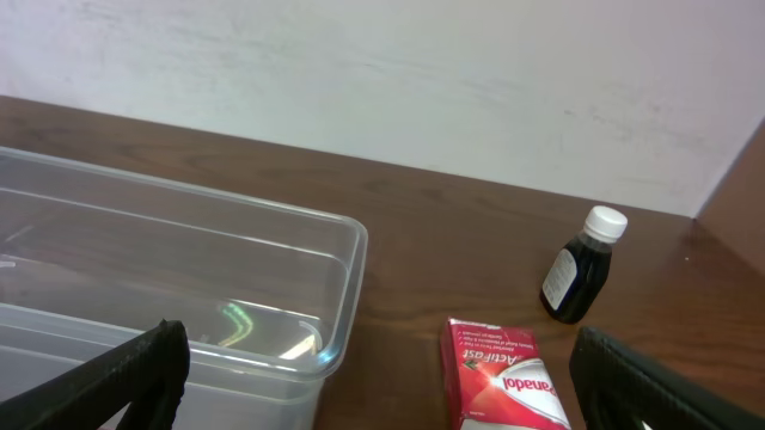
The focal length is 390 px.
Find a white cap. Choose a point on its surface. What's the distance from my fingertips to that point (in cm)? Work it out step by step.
Where the fingertips would meet: pixel (378, 355), depth ≈ 9.5 cm
White cap: pixel (606, 221), depth ≈ 32.7 cm
Forward = object depth - fingertip depth = 32.7 - 9.5 = 23.2 cm
Right of the fingertips ≈ 19.3 cm
Down from the fingertips ≈ -2.8 cm
Straight-line distance = √(forward² + right² + down²) = √(23.2² + 19.3² + (-2.8)²) = 30.3 cm
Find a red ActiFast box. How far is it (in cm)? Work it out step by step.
Position in the image: (500, 392)
Edge pixels: (445, 373), (546, 373)
Apparent size = 546 - 445 = 101 px
Real size ≈ 6.9 cm
Depth = focal length × real size / apparent size = 390 × 6.9 / 101 = 26.6 cm
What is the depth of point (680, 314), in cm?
41.3
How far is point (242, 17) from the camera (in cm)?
51.5
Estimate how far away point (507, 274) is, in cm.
42.0
